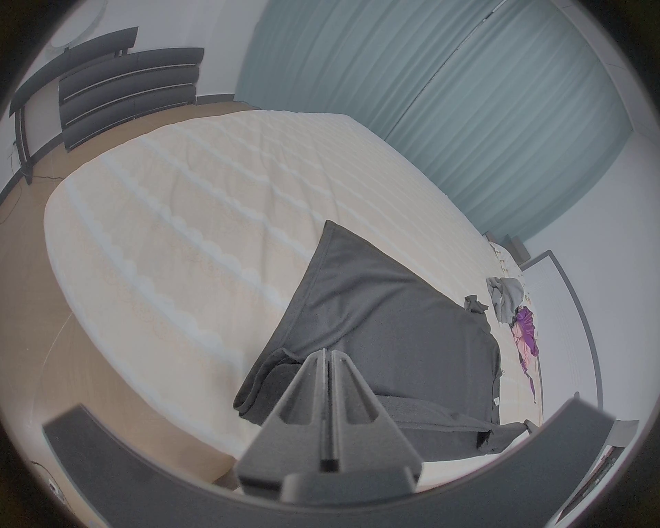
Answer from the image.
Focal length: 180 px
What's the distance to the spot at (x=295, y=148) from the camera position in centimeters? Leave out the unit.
38.9
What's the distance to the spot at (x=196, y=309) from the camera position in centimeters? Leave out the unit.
14.3
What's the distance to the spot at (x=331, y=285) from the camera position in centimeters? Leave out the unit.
22.7
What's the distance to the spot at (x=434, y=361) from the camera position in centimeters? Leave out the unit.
24.3
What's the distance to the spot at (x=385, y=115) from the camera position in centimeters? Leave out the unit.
112.0
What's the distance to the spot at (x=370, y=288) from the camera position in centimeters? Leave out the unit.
26.0
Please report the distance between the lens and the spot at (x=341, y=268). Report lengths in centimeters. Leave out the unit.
25.1
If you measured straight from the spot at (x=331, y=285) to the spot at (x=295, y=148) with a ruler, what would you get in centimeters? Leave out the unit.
36.3
